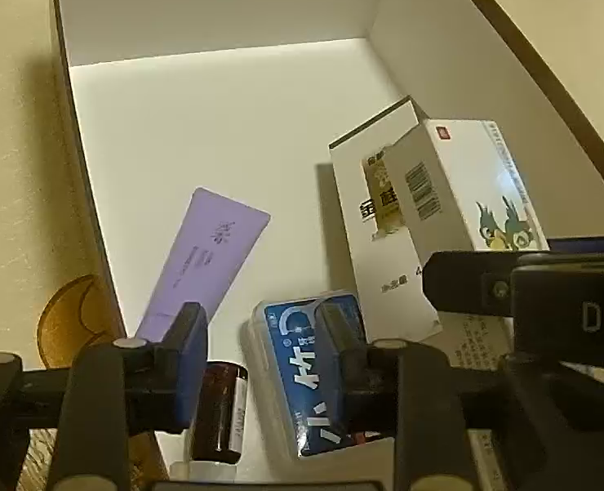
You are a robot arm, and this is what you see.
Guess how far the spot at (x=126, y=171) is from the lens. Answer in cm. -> 34.6 centimetres
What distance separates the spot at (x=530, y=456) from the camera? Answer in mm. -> 77 millimetres
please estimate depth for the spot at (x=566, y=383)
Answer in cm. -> 8.8 centimetres
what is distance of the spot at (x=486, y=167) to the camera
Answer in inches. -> 7.9 inches
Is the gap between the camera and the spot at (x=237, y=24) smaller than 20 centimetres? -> no
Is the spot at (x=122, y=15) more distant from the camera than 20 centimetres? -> yes
